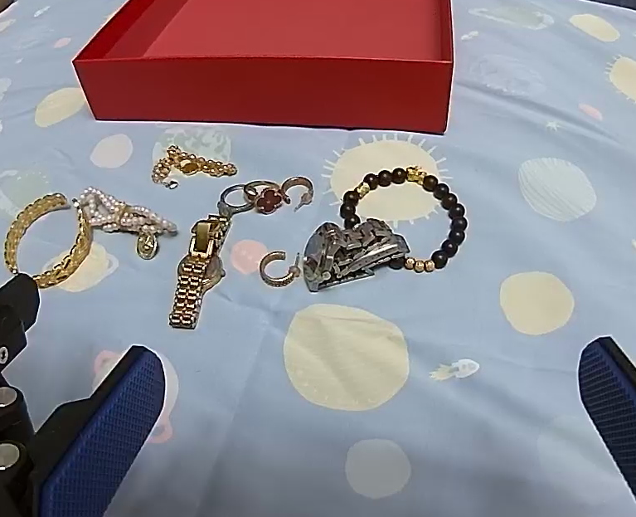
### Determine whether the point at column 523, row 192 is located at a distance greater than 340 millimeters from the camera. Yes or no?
No

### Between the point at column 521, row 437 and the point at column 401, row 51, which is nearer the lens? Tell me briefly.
Going with the point at column 521, row 437.

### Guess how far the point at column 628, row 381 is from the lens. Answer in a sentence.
I'd say 86 millimeters.

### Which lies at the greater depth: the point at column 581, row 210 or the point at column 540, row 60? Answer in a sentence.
I think the point at column 540, row 60.

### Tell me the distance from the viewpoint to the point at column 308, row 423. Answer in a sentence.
Its depth is about 195 millimeters.

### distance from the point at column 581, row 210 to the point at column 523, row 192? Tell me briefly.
~34 millimeters

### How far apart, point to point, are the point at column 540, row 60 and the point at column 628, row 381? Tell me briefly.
roughly 313 millimeters

